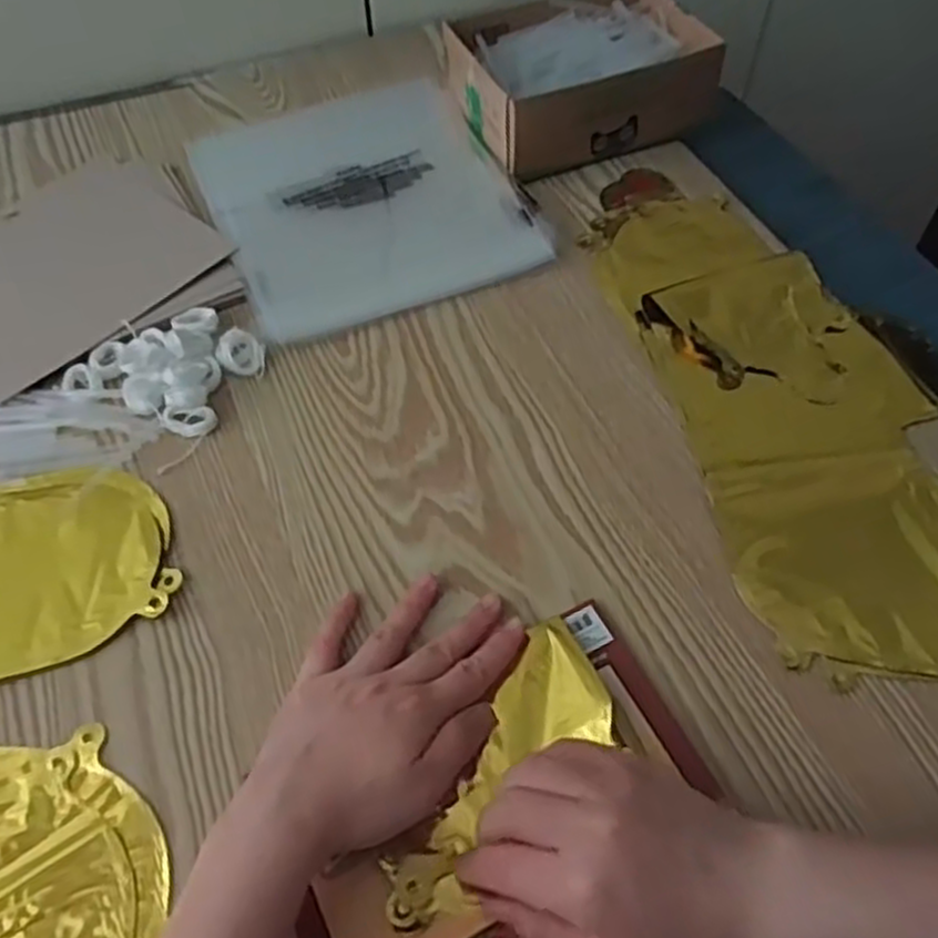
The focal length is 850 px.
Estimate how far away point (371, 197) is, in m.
0.625
